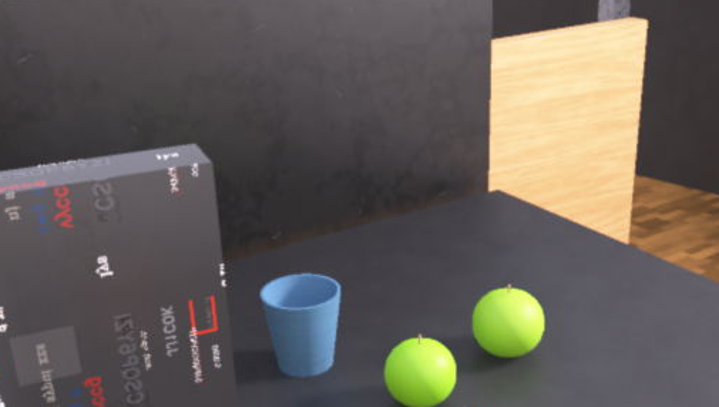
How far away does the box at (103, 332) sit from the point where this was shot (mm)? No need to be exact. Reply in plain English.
Roughly 723 mm.
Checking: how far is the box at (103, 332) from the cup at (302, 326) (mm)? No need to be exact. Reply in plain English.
Roughly 278 mm in a straight line.
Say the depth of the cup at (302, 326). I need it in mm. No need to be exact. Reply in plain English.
The cup at (302, 326) sits about 961 mm away.
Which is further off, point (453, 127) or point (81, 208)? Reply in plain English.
That's point (453, 127).
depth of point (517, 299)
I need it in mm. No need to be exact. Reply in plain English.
That's 990 mm.
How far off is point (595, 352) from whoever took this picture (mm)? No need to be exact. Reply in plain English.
Its depth is about 1017 mm.
